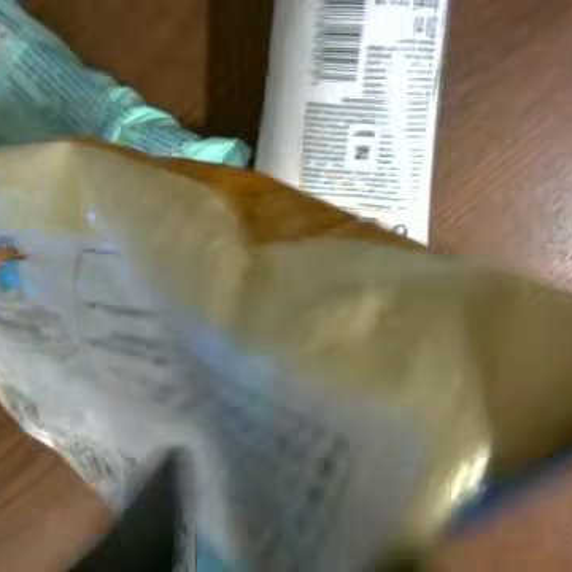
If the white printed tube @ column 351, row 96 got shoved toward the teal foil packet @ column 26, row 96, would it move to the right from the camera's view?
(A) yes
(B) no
B
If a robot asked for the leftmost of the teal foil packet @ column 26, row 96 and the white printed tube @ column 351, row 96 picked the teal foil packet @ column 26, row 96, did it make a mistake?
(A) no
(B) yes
A
